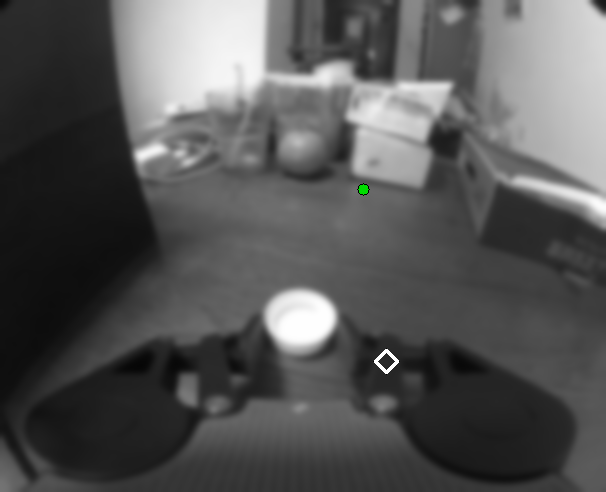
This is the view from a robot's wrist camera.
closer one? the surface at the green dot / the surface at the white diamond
The surface at the white diamond
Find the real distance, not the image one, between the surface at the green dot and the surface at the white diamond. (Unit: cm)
26.8cm
